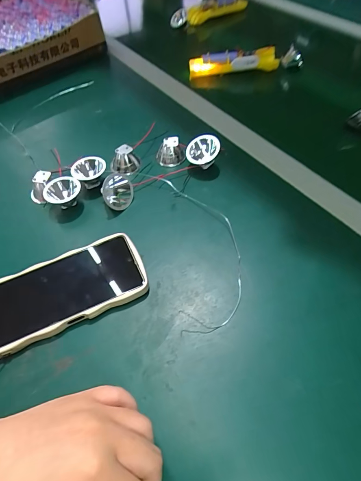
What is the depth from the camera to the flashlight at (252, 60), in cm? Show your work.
Opposite edges: (189, 68), (301, 55)
Real size parallel to the image plane ≈ 20.9 cm
Apparent size = √((301 - 189)² + (68 - 55)²) = 113 px
Focal length ≈ 310 px
Depth = focal length × real size / apparent size = 310 × 20.9 / 113 = 57.3 cm
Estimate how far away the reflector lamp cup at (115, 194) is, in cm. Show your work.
Opposite edges: (117, 172), (117, 211)
Real size parallel to the image plane ≈ 4.9 cm
Apparent size = 211 - 172 = 39 px
Depth = focal length × real size / apparent size = 310 × 4.9 / 39 = 38.9 cm
